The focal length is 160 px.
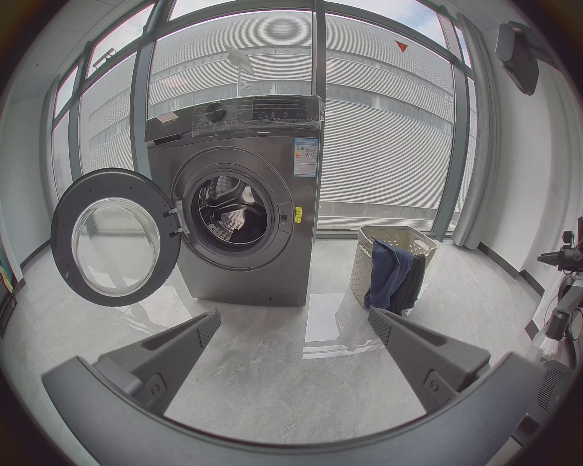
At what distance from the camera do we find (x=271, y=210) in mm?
504

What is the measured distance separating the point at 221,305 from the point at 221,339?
18.8 cm

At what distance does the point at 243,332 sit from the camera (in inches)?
23.48

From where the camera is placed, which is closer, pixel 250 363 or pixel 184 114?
pixel 184 114

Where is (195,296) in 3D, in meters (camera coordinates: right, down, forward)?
(-0.499, 0.337, 0.709)

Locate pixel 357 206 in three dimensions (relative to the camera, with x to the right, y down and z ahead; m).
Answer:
(0.595, -0.233, 1.335)

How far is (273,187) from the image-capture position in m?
0.474

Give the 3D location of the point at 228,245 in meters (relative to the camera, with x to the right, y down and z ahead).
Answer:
(-0.258, 0.056, 0.622)

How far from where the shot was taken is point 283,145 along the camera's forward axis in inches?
16.14

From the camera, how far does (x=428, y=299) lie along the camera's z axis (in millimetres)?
704

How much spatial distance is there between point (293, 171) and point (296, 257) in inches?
11.86

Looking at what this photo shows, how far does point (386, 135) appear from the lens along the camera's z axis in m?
1.050

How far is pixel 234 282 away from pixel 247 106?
646 millimetres

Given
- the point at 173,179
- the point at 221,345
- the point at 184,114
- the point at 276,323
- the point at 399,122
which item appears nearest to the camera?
the point at 184,114

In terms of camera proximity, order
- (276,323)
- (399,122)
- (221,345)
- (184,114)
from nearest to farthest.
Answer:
(184,114)
(221,345)
(276,323)
(399,122)

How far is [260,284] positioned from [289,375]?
0.376m

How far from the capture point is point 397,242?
0.816m

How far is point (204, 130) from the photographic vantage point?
14.80 inches

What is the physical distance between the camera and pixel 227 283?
25.45 inches

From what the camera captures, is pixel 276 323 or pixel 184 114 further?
pixel 276 323

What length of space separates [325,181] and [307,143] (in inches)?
34.07

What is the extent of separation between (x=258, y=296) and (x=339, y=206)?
100.8cm
